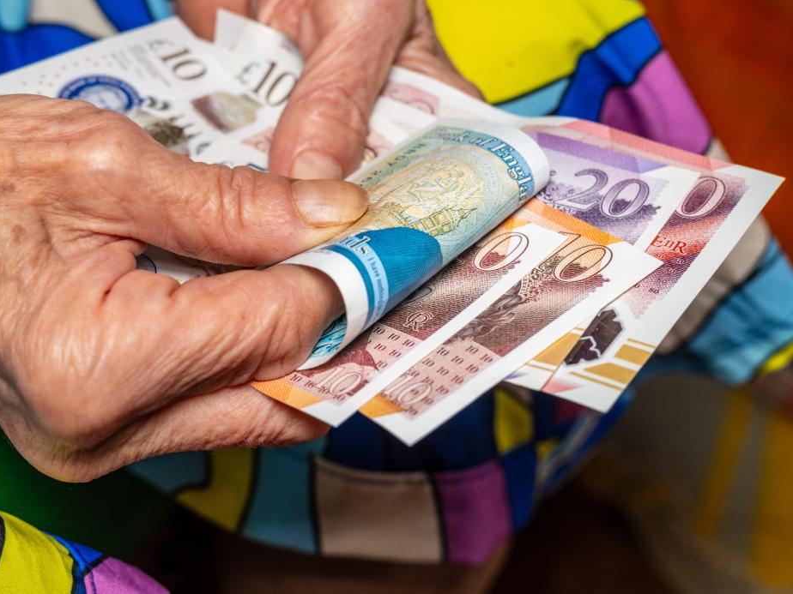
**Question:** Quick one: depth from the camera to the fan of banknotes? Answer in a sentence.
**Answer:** Measured from the camera, the fan of banknotes is 300 millimetres away.

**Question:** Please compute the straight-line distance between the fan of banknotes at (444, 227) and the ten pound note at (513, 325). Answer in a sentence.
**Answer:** A string stretched from the fan of banknotes at (444, 227) to the ten pound note at (513, 325) would measure 27 millimetres.

